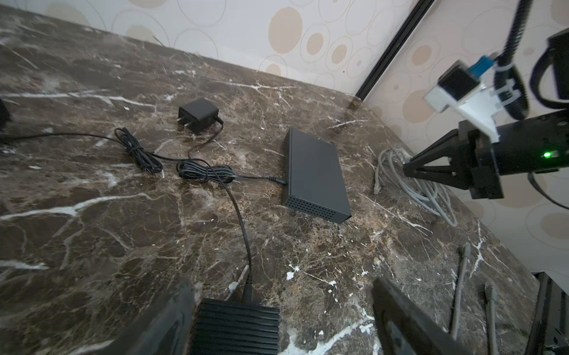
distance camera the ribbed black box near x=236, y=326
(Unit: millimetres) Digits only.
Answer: 152
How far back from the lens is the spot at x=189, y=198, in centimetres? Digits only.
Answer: 23.2
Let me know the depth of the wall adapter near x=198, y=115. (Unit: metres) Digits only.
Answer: 0.288
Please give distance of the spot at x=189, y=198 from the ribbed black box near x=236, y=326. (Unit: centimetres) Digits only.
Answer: 13.6
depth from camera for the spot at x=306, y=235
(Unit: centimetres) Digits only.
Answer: 26.8
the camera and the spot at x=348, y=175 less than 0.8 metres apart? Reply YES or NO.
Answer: YES.
